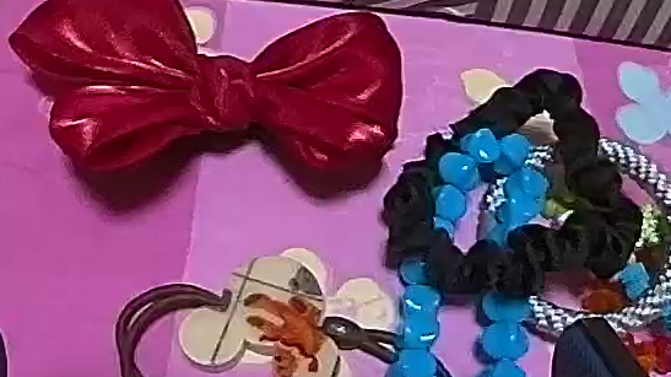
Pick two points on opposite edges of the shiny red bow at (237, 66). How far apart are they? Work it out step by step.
Real size ≈ 10.5 cm
Edges: (27, 65), (400, 67)
Size in the image = √((400 − 27)² + (67 − 65)²) = 373 px
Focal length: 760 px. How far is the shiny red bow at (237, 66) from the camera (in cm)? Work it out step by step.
Depth = focal length × real size ÷ size in the image = 760 × 10.5 ÷ 373 = 21.4 cm
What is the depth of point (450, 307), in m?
0.177
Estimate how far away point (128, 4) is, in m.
0.210
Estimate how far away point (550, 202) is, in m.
0.190
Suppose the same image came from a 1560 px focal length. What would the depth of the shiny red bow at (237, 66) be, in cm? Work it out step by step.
Depth = focal length × real size ÷ size in the image = 1560 × 10.5 ÷ 373 = 43.9 cm
